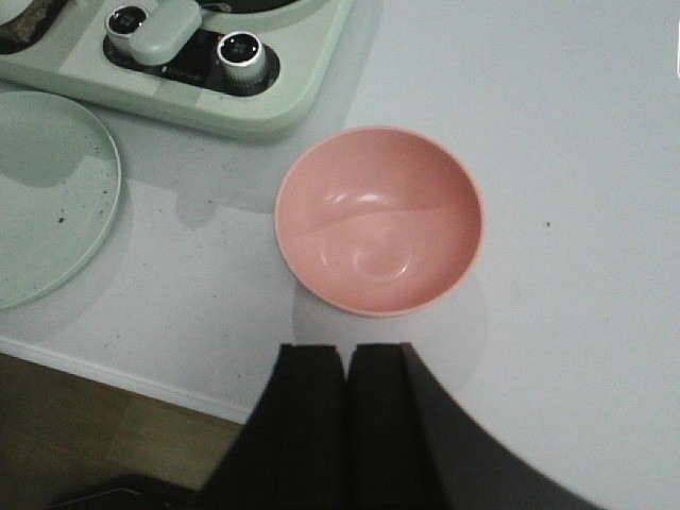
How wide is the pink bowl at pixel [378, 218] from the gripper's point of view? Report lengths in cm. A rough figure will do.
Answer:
13 cm.
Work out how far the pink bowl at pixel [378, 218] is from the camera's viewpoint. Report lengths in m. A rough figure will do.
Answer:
0.39 m.
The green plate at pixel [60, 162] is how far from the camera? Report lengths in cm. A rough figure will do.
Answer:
41 cm.
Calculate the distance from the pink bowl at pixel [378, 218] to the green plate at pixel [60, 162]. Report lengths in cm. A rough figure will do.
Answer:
25 cm.
